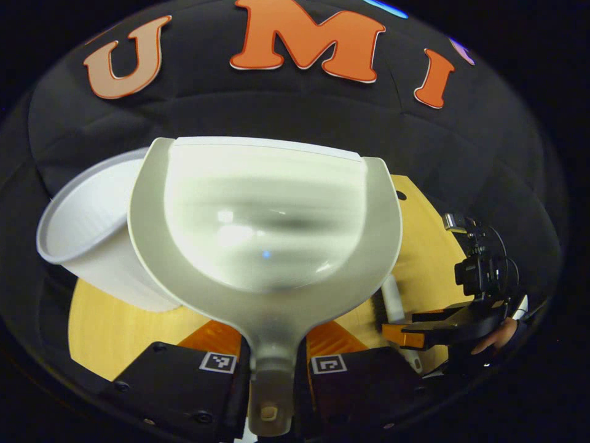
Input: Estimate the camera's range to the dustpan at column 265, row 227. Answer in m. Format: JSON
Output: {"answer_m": 0.149}
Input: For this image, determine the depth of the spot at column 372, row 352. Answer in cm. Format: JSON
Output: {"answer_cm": 6.4}
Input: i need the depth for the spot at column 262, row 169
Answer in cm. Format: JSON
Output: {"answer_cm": 15.1}
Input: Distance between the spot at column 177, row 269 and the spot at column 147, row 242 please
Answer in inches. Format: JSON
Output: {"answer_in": 1.1}
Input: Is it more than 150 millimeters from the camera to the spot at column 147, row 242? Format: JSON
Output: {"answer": false}
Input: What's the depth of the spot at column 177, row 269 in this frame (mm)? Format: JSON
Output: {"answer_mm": 111}
